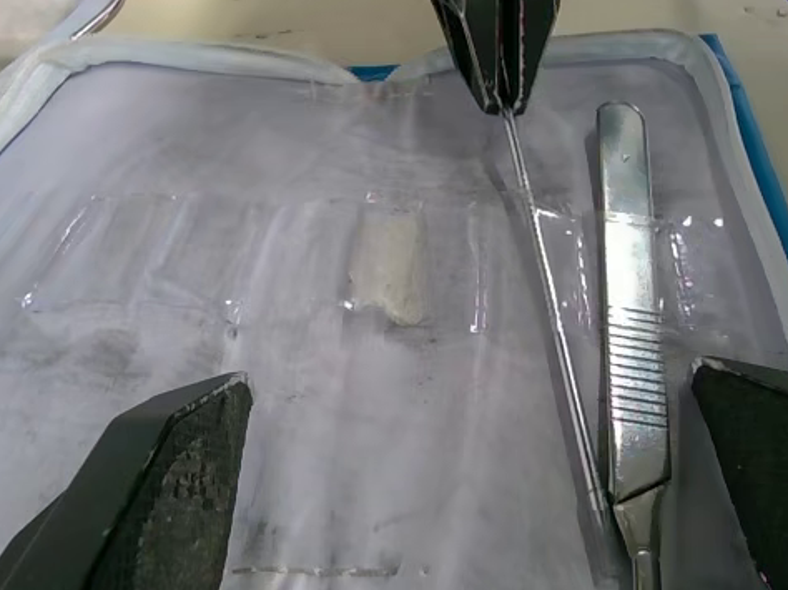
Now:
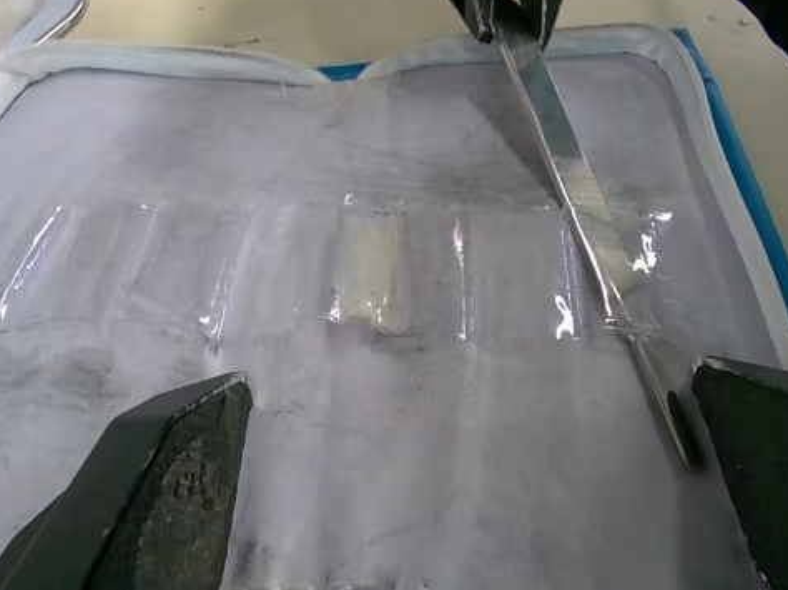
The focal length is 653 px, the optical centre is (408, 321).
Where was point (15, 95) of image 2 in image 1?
[57, 86]
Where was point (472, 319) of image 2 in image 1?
[485, 314]
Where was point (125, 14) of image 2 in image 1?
[165, 9]
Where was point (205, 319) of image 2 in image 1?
[226, 304]
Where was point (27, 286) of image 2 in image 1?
[60, 270]
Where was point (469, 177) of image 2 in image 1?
[490, 175]
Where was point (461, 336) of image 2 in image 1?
[473, 329]
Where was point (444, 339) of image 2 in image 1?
[456, 332]
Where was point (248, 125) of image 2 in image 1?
[277, 120]
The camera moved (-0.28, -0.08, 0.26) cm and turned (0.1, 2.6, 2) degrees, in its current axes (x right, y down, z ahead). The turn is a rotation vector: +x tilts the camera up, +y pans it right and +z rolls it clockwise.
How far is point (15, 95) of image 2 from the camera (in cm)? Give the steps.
In image 1: (57, 86)
Lens distortion: small
With the camera's turn undone = (57, 86) rotated by (-0.1, -2.6, -2) degrees = (10, 94)
Disparity in x = 10 - 15 = -5 px, too small to triangulate
Estimated depth ≈ 17.5 cm
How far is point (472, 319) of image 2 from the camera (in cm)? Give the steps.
In image 1: (485, 314)
Lens distortion: small
With the camera's turn undone = (485, 314) rotated by (-0.1, -2.6, -2) degrees = (455, 313)
Disparity in x = 455 - 472 = -17 px
Pixels from centre = 455 - 408 = 47 px
Depth = (focal length · move right - pixels from centre · move ahead) / disparity = (653 · (-0.28) - 47 · 0.26) / (-17) = (-182.84 - 12.22) / (-17) = -195.06 / (-17) = 11.5 cm
